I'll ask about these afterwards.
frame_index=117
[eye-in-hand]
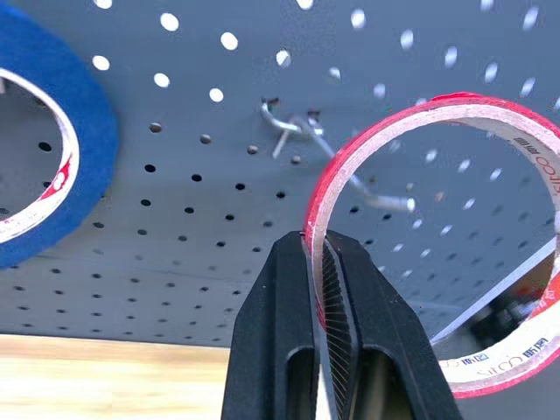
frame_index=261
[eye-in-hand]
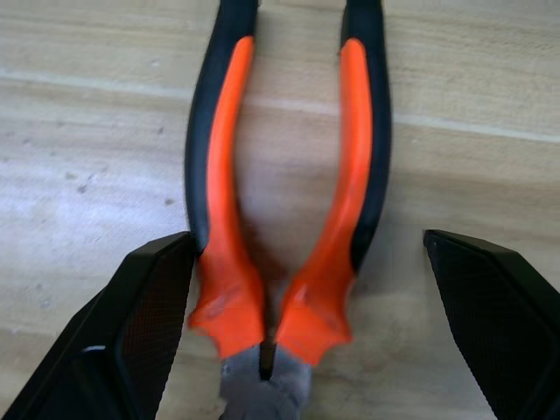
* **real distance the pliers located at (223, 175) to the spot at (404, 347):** 7.5 centimeters
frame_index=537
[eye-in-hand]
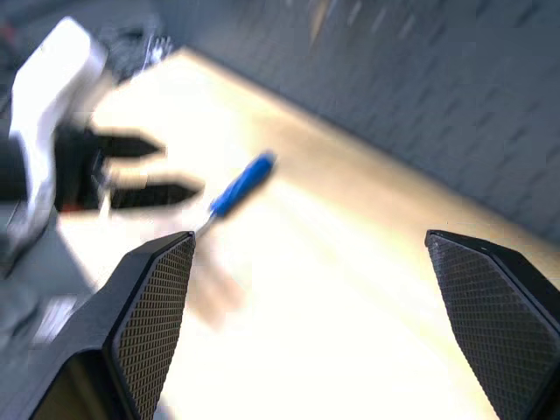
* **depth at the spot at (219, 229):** 35.2 centimeters
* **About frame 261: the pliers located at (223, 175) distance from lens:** 9.2 centimeters
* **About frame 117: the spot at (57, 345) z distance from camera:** 25.9 centimeters
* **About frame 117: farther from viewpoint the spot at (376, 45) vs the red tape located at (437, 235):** The red tape located at (437, 235)
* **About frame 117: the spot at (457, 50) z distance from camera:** 15.9 centimeters
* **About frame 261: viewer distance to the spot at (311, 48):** 11.1 centimeters
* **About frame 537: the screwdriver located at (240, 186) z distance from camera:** 35.5 centimeters
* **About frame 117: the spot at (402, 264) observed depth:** 25.5 centimeters
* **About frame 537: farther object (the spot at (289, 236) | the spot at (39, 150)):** The spot at (289, 236)
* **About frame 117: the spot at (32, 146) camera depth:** 15.8 centimeters
